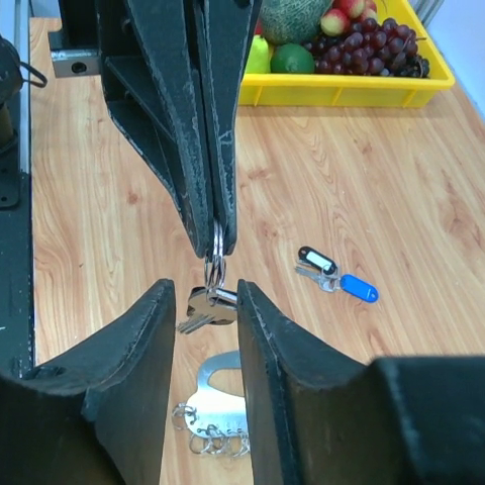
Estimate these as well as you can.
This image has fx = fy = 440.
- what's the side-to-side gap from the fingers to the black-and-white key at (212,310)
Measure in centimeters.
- Right 0.7 cm.
